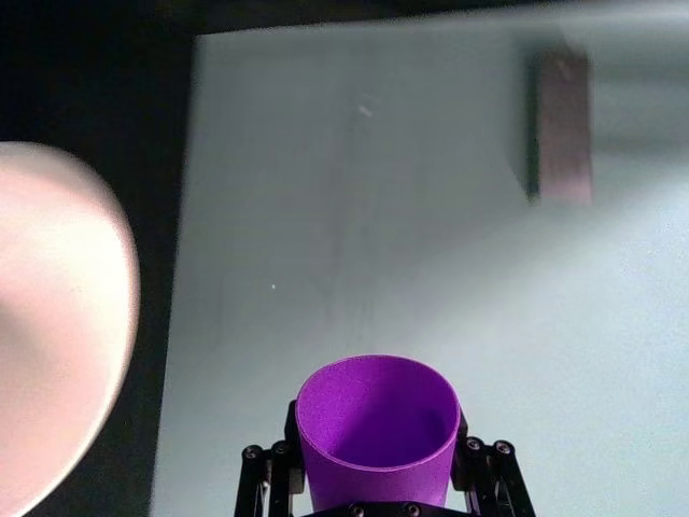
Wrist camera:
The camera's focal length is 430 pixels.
Prompt: distance camera point 44,360
Response: 19.9cm

Prompt: What is the distance between the camera and point 392,310?
Response: 70.8cm

Prompt: Taking point 467,451 as the closer one, how much farther is point 163,456?
Response: 56.4cm

